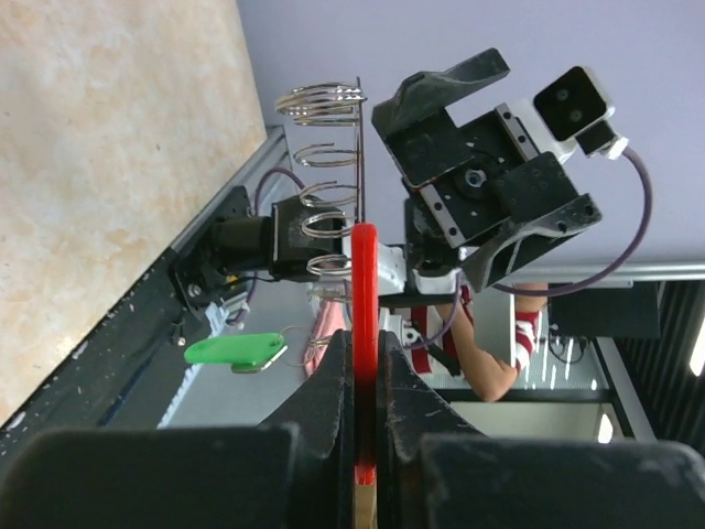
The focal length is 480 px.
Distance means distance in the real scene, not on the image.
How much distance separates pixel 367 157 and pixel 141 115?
415 mm

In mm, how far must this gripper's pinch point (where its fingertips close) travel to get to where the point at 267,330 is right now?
566

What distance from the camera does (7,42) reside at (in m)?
0.302

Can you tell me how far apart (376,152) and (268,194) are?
0.627 feet

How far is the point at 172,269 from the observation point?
46.2 cm

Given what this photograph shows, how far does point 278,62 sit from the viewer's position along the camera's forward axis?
0.716 metres

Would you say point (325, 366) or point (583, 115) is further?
point (583, 115)

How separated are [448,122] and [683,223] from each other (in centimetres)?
69.9

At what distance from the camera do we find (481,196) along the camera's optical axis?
33.7cm

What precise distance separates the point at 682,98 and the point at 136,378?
809 millimetres

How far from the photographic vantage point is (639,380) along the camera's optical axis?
3757mm

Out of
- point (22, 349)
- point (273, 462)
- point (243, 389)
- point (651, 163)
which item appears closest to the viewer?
point (273, 462)

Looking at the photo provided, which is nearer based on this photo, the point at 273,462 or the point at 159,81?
the point at 273,462

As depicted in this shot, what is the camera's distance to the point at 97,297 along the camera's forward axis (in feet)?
1.220

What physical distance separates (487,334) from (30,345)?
45.56 inches

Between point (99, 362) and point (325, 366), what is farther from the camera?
point (99, 362)

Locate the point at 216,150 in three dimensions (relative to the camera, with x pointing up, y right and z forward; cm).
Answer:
(13.5, -16.1, 56.9)

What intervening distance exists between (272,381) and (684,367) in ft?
11.774

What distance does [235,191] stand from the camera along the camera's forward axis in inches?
23.64

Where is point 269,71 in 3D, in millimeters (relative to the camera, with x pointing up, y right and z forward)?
(293, -126, 724)

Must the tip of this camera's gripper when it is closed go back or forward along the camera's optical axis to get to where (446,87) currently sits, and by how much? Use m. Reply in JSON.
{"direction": "forward", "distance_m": 0.135}

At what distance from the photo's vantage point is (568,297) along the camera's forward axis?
999mm

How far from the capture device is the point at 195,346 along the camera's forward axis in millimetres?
491

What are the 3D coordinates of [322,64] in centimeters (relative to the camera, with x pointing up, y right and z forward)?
(29.8, -4.5, 71.0)

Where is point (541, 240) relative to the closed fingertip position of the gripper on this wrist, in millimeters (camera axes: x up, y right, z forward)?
(35, 120, 162)

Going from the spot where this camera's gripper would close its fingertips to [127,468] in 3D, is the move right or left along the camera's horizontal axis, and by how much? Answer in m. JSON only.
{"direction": "left", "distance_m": 0.019}

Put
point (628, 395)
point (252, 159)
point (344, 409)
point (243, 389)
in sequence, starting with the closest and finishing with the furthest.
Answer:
point (344, 409), point (243, 389), point (252, 159), point (628, 395)
